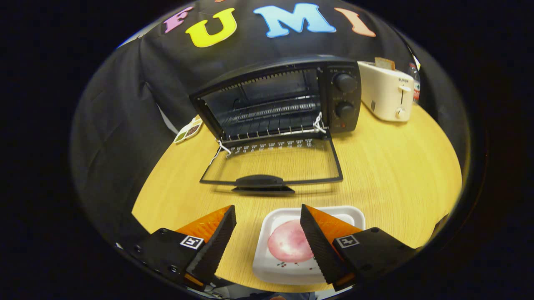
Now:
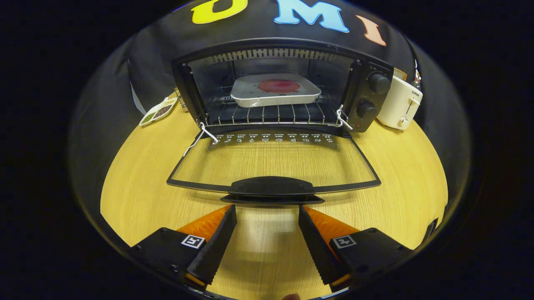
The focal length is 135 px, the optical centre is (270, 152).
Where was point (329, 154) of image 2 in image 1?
[317, 155]
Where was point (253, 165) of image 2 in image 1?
[257, 167]
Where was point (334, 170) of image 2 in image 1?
[319, 167]
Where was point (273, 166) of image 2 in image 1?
[270, 167]
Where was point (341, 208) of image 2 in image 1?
[321, 199]
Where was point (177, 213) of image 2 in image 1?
[203, 202]
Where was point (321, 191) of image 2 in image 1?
[291, 182]
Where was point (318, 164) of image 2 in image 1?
[306, 164]
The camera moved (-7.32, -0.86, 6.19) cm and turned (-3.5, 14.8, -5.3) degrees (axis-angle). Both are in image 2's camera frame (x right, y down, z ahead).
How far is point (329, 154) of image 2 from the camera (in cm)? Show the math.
Match in image 1: (317, 155)
Lens distortion: small
With the camera's turn undone = (317, 155) rotated by (3.5, -14.8, 5.3) degrees = (280, 149)
Parallax in x = 280 − 329 = -49 px
Pixels from centre = 280 − 270 = 10 px
Depth = (focal length × move right − pixels from centre × move ahead) ÷ parallax = (135 × (-7.32) − 10 × 6.19) ÷ (-49) = (-988.2 − 61.9) ÷ (-49) = -1050.1 ÷ (-49) = 21.4 cm
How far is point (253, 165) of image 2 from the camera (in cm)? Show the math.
Match in image 1: (257, 167)
Lens distortion: small
With the camera's turn undone = (257, 167) rotated by (3.5, -14.8, 5.3) degrees = (219, 156)
Parallax in x = 219 − 253 = -34 px
Pixels from centre = 219 − 270 = -51 px
Depth = (focal length × move right − pixels from centre × move ahead) ÷ parallax = (135 × (-7.32) − (-51) × 6.19) ÷ (-34) = (-988.2 − (-315.69)) ÷ (-34) = -672.51 ÷ (-34) = 19.8 cm
